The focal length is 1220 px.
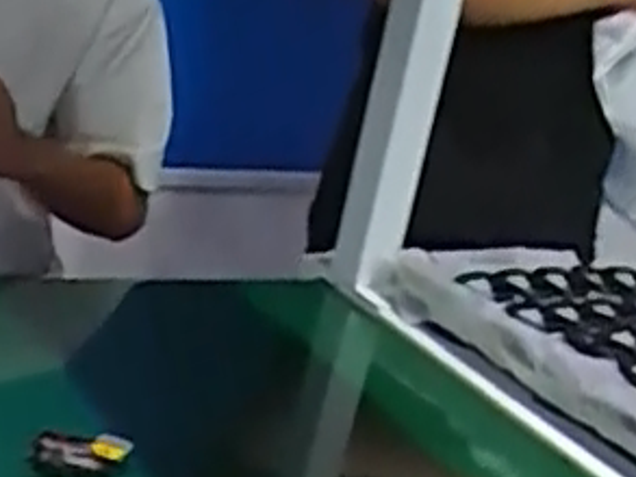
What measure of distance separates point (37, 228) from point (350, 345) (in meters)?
0.329

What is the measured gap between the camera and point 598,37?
1.177m

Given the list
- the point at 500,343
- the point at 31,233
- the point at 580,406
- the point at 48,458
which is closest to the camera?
the point at 48,458

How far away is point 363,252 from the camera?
3.269ft

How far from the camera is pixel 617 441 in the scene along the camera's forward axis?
2.623ft

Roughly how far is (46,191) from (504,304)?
439mm

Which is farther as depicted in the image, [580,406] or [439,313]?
[439,313]

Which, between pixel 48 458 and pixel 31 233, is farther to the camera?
pixel 31 233

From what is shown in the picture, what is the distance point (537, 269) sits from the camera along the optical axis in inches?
40.62

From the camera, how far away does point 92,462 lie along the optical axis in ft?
2.177

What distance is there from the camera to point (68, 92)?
46.50 inches

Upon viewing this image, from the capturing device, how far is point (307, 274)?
3.461 ft

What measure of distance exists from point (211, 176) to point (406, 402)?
640 millimetres

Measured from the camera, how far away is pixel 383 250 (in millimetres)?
991

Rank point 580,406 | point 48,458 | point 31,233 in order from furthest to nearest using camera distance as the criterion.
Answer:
point 31,233 > point 580,406 > point 48,458

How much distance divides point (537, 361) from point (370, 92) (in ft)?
0.834

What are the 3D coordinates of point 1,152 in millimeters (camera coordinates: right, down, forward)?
(-264, -72, 1009)

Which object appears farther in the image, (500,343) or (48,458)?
(500,343)

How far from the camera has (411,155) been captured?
967mm

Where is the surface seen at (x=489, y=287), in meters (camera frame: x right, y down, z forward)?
(0.136, 0.039, 0.989)

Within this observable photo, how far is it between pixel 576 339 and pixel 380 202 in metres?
0.183

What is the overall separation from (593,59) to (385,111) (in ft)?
0.963

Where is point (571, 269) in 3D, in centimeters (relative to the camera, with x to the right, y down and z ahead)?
(21.4, 2.7, 105.9)
